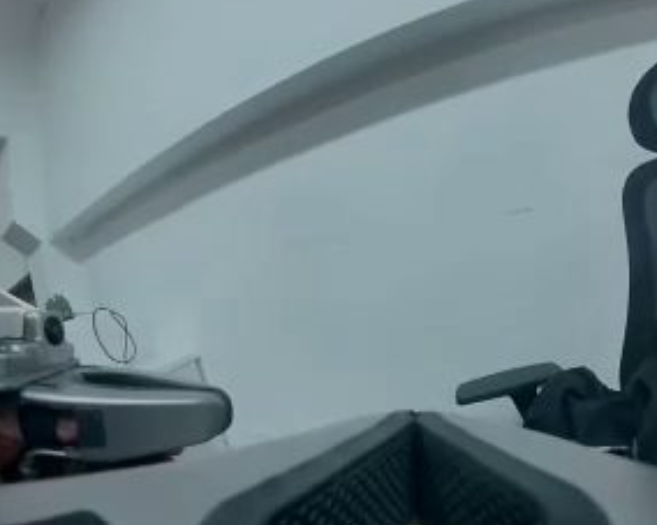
Estimate the distance that separates the surface at x=567, y=294 and the bag at x=609, y=410. I need it in mm.
424
Can you tell how far the bag at x=609, y=410 is from the camera? I need it in mm.
361
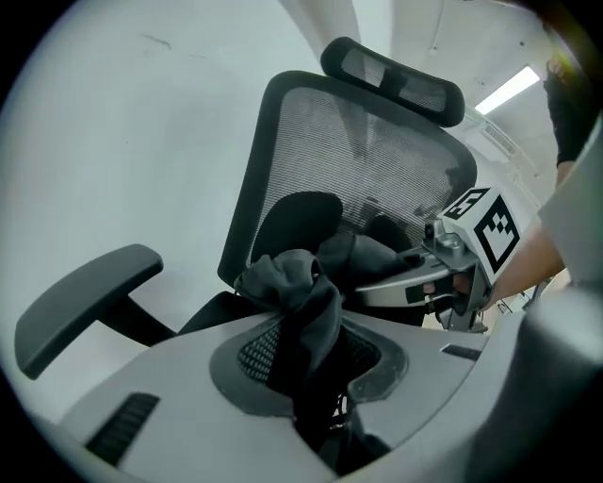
Estimate the distance that separates the surface at x=350, y=147 and the surface at x=405, y=245. I need it in mm.
219
Can you tell how far the surface at x=405, y=245 is from the camera? I need it in mm.
239
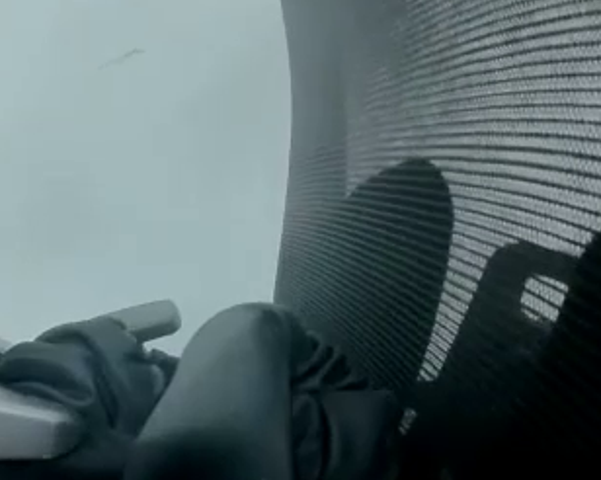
Estimate the distance that separates the surface at x=178, y=276 and the surface at x=92, y=147. I need it in mm.
253
Can you tell how far the surface at x=268, y=162 is from the camera? I need it in mm.
441
